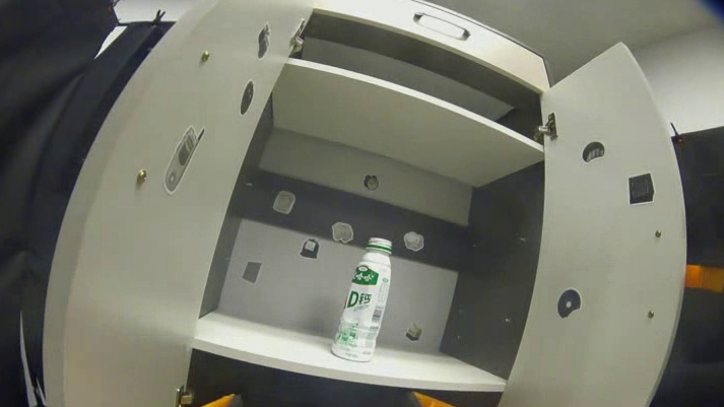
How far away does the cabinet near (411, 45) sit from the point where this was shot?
537 mm
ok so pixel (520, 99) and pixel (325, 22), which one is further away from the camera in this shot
pixel (520, 99)
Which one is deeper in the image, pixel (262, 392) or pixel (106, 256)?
pixel (262, 392)
